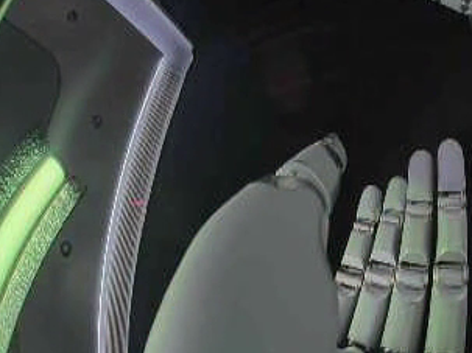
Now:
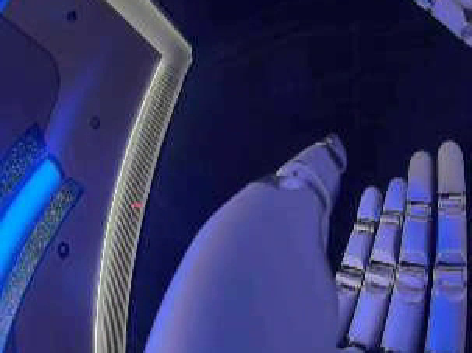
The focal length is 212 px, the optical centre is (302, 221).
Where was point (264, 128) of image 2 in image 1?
[264, 127]
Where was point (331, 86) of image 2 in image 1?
[331, 85]
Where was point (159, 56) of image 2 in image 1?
[160, 56]
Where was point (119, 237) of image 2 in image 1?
[119, 237]
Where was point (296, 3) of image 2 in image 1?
[296, 2]
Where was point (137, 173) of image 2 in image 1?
[139, 172]
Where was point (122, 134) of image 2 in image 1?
[123, 134]
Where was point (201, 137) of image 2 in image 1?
[202, 137]
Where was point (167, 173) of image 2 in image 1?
[168, 172]
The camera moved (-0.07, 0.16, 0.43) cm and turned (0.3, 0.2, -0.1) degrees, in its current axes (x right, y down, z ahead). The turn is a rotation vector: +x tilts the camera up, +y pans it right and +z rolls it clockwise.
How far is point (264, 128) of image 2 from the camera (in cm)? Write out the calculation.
Same point in image 1: (264, 127)
Lens distortion: too large to triangulate
Depth ≈ 87.4 cm
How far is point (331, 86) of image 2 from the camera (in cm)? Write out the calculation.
Same point in image 1: (331, 85)
Lens distortion: too large to triangulate
Depth ≈ 79.1 cm
